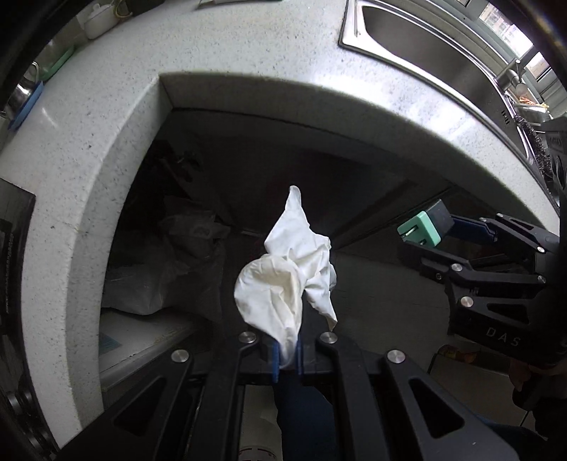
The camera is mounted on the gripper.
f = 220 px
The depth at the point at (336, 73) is 5.7 inches.
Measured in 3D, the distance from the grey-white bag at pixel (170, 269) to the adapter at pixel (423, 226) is 19.4 inches.
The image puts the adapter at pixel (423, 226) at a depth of 4.7 inches.
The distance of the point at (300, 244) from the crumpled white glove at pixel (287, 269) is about 1.1 inches.
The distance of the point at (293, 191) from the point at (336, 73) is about 4.7 inches.
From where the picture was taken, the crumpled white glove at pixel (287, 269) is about 3.8 inches away.
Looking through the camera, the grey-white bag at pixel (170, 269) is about 17.6 inches away.
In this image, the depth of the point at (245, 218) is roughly 26.2 inches.
